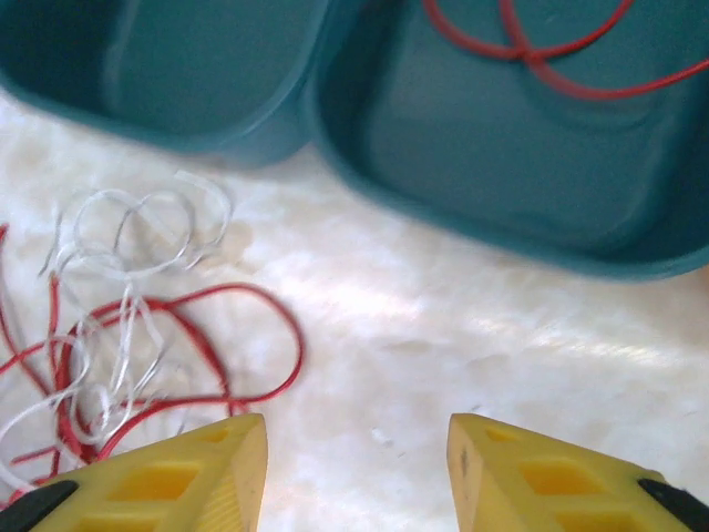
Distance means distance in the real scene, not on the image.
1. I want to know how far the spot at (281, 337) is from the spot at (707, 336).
19.7 centimeters.
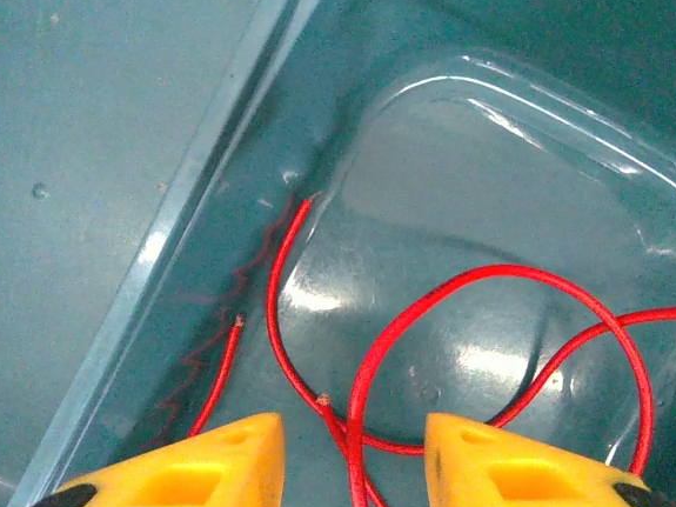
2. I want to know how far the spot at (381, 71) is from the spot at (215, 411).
12.7 centimeters.
